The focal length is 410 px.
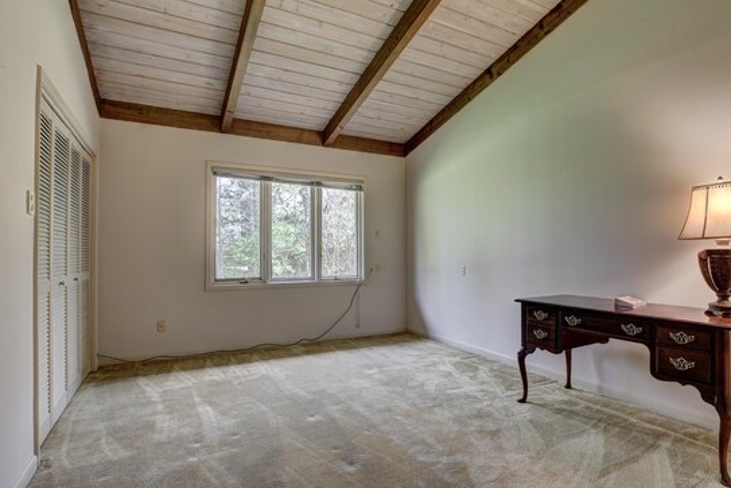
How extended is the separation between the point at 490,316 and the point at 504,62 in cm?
240

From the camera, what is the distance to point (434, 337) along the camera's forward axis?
4.80 m

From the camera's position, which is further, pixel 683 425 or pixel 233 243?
pixel 233 243

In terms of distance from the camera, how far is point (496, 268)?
3.86 m

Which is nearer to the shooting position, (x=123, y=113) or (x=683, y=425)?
(x=683, y=425)

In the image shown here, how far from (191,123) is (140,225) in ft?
3.80

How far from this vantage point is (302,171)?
4713 mm

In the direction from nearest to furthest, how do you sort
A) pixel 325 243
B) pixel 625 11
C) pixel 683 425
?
pixel 683 425, pixel 625 11, pixel 325 243

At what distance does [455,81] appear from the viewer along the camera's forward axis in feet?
13.5

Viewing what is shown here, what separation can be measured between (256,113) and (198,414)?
3.00 metres

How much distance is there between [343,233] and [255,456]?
3176 millimetres

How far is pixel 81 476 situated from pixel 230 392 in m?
1.18

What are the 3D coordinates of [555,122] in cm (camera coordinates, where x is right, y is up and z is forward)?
(156, 100, 328)

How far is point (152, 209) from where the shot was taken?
4.07m

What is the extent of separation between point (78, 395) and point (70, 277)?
2.89ft

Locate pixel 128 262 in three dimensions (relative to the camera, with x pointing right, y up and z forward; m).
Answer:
(-2.26, -0.18, 3.96)

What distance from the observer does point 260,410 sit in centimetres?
277

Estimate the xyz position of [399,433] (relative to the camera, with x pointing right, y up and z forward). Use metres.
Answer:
(0.20, -1.12, 2.37)

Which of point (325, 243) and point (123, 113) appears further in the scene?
point (325, 243)

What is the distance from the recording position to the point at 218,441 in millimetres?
2324

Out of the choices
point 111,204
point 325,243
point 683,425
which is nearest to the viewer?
point 683,425

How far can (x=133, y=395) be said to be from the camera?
3076 mm

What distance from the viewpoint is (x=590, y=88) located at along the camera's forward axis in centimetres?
302
